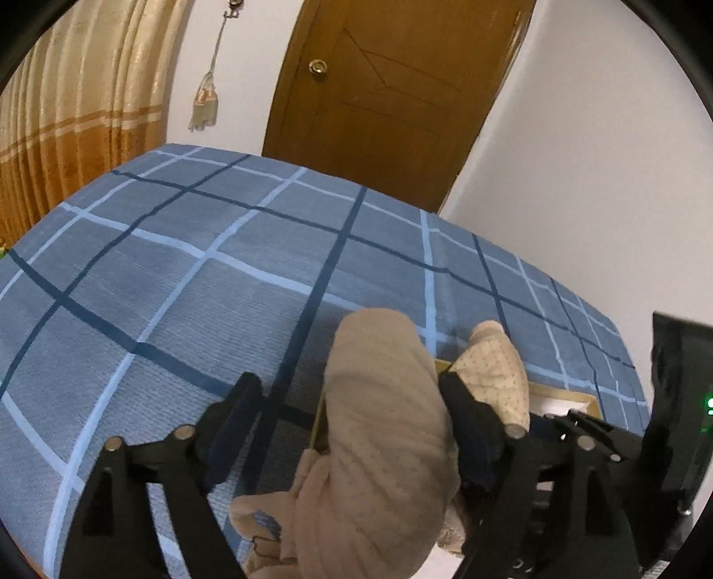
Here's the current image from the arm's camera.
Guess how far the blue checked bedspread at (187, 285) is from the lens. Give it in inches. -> 7.4
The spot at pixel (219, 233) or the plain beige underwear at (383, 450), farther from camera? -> spot at pixel (219, 233)
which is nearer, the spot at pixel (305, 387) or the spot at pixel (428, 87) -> spot at pixel (305, 387)
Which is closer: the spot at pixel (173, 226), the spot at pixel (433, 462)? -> spot at pixel (433, 462)
